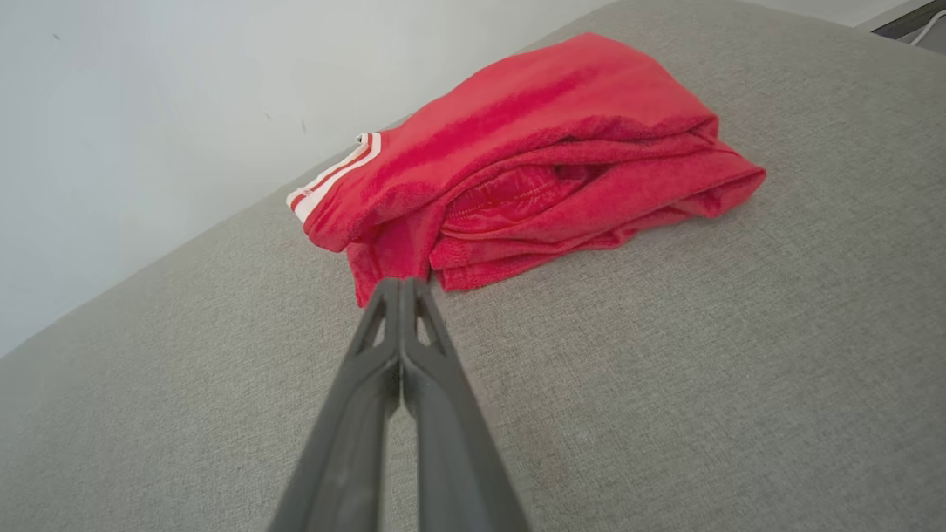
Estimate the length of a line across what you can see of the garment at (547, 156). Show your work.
True size ≈ 19.6 cm
Edges: (304, 232), (706, 107)
Size in pixels = √((706 - 304)² + (232 - 107)²) = 421 px
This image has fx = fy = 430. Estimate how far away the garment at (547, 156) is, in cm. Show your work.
Distance = focal length · true size / size in pixels = 430 · 19.6 / 421 = 20.0 cm
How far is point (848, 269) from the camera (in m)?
0.164
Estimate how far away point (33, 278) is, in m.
0.665
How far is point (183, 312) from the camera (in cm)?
35.0
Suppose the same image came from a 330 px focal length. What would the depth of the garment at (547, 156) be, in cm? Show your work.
Distance = focal length · true size / size in pixels = 330 · 19.6 / 421 = 15.4 cm
